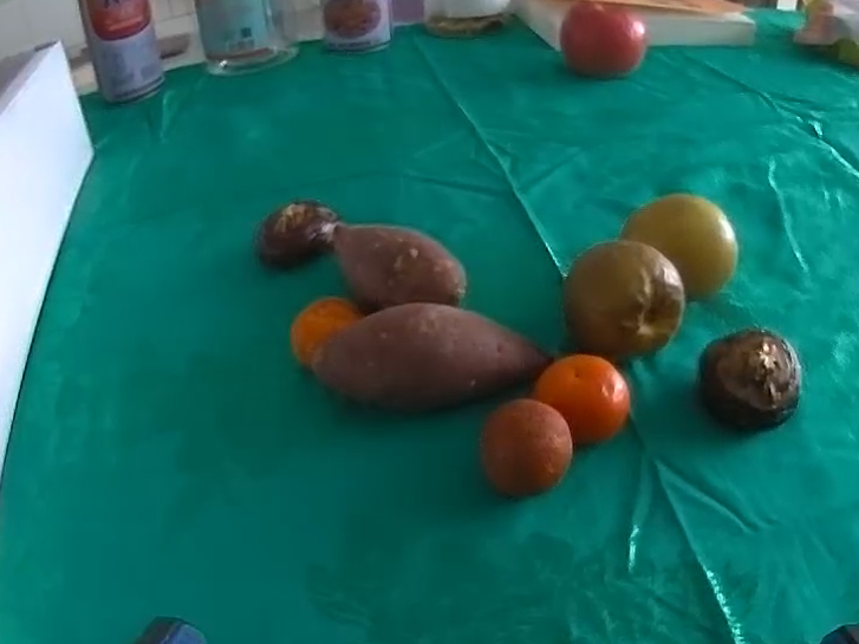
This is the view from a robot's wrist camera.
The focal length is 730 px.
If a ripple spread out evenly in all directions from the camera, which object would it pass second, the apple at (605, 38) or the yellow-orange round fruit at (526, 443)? the apple
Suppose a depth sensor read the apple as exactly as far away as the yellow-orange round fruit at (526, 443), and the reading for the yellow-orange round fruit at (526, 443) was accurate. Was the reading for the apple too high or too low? too low
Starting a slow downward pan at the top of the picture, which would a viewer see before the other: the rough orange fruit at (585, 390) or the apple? the apple
